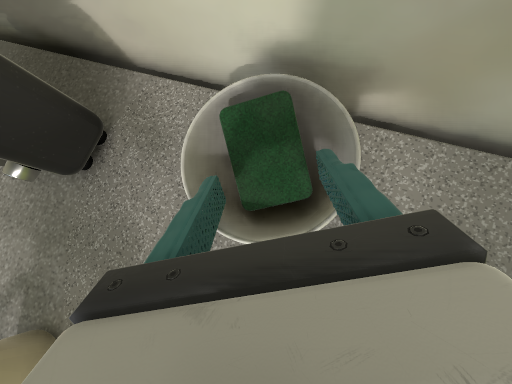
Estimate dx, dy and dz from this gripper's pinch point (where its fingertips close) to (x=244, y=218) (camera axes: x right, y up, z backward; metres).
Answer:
(-0.021, -0.037, -0.044)

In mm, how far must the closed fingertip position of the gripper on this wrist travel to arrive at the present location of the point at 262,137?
41

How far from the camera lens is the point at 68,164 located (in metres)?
0.270

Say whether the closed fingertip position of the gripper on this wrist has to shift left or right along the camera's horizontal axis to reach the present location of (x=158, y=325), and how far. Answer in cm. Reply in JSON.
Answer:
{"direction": "left", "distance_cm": 3.3}

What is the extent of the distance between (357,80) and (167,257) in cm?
21.9

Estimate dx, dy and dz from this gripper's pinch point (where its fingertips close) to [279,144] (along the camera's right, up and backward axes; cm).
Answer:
(1.1, 2.9, -2.0)

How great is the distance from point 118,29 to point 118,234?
23.8 centimetres

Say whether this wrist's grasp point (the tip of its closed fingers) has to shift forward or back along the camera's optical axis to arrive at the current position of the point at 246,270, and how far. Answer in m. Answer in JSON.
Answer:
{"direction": "back", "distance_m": 0.118}

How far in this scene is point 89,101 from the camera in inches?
13.13

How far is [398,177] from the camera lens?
238 mm

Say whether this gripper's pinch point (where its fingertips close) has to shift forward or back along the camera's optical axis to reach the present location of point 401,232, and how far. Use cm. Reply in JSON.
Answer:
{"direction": "back", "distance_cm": 12.1}

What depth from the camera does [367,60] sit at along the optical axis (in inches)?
7.61

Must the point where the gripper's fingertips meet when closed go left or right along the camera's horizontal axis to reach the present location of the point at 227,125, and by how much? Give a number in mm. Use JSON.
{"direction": "left", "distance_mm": 35}

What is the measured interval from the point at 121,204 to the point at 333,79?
0.276m

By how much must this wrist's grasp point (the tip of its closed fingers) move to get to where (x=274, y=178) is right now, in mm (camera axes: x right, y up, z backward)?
(7, 0, -24)

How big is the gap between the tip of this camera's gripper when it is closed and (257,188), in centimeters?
3.0

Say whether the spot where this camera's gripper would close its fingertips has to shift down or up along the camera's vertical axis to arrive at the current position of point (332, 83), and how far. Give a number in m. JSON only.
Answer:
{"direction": "up", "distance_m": 0.095}

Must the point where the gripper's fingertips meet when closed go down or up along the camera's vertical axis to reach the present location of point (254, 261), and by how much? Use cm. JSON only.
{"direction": "down", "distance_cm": 3.2}

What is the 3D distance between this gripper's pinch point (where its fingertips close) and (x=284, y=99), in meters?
0.069

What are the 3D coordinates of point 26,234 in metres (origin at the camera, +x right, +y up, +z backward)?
(-0.297, -0.055, -0.308)
